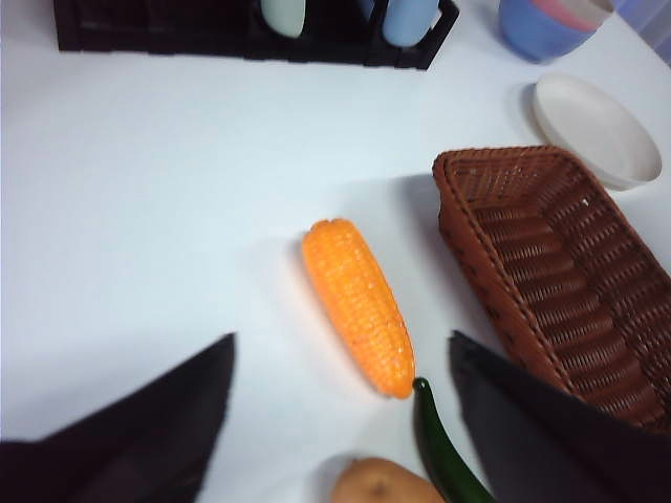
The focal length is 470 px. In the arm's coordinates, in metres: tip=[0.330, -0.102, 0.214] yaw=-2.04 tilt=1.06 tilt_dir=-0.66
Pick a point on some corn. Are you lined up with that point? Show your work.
Corn: at (356, 304)
Going straight down, the gripper lands at: (235, 494)
Gap right in the picture ≈ 0.058 m
Gap up in the picture ≈ 0.110 m
Picture right, in the arm's axes = (cos(yaw), sin(yaw)) = (cos(-2.04), sin(-2.04)) = (-0.452, -0.892)
Picture up, in the arm's axes = (-sin(yaw), cos(yaw)) = (0.892, -0.452)
Move = gap right × picture right + gap up × picture up = 0.058 × (-0.452, -0.892) + 0.110 × (0.892, -0.452) = (0.072, -0.101) m
Goal = tip + move = (0.330, -0.102) + (0.072, -0.101) = (0.402, -0.203) m
Length of the move = √(0.072² + (-0.101)²) = 0.124 m
Lined up (within 0.02 m)? 0.124 ≥ 0.02, so no
